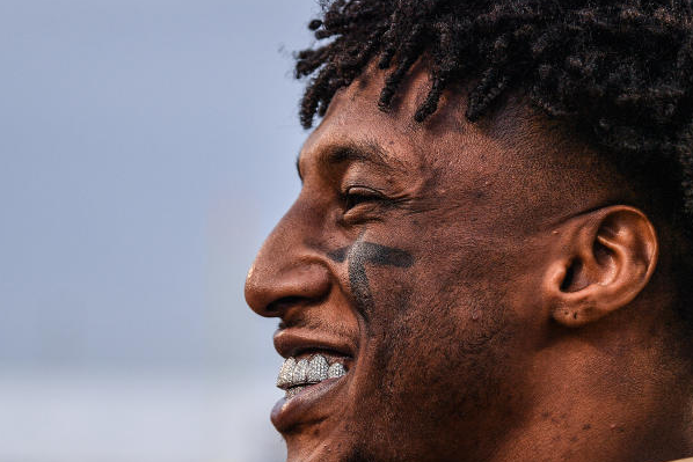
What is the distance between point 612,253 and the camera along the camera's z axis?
2.21m

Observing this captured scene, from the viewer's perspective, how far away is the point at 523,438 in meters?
2.11

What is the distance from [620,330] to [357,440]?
1.92 feet

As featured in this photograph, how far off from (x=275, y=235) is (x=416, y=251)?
0.37 metres

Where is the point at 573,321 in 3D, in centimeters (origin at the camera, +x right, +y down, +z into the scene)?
(46, 18, 215)

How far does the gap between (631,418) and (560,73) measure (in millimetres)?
737

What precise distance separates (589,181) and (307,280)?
64cm

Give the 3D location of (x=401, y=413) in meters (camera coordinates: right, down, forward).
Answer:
(0.11, 0.37, 2.15)

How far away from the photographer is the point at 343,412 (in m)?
2.20

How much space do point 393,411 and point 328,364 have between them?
0.22 m

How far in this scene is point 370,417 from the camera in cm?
216

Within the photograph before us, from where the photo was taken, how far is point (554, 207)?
222 centimetres

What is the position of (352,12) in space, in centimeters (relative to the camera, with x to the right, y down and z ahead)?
(2, -56, 272)

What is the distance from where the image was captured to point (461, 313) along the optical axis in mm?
2157

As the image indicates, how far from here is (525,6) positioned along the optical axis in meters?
2.39

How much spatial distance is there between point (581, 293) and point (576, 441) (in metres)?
0.30

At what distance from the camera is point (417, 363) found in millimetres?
2147

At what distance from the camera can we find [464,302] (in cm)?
216
